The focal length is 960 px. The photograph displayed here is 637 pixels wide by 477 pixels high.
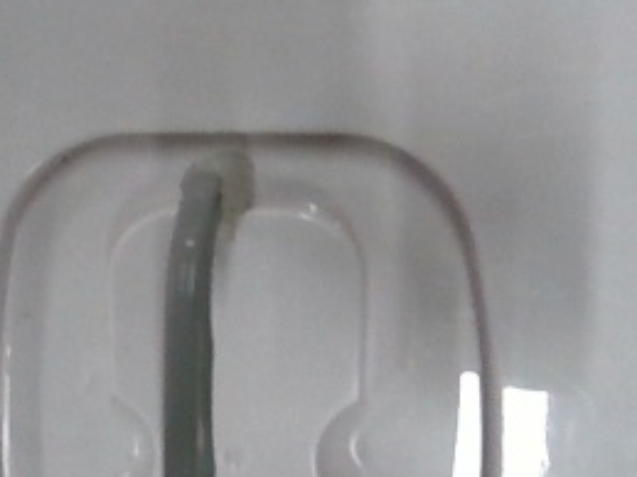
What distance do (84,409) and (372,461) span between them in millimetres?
57

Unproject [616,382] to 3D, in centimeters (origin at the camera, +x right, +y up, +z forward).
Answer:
(5.5, -2.6, 18.0)

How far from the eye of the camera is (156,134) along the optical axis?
17.4 cm

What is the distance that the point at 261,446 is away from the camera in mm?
186

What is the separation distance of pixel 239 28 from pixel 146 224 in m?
0.040

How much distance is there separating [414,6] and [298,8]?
0.020m

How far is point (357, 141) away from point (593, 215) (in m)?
0.044

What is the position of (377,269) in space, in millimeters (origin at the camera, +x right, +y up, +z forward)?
(11, -5, 178)

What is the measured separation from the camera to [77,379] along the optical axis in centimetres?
18.6

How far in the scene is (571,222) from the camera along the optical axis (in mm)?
174

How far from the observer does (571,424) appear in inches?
7.17

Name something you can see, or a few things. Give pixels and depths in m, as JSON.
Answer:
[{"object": "grey handle bar", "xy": [193, 443], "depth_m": 0.185}]

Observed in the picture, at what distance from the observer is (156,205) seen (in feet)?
0.579

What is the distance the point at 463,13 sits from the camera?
0.167 m

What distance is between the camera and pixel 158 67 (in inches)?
6.73
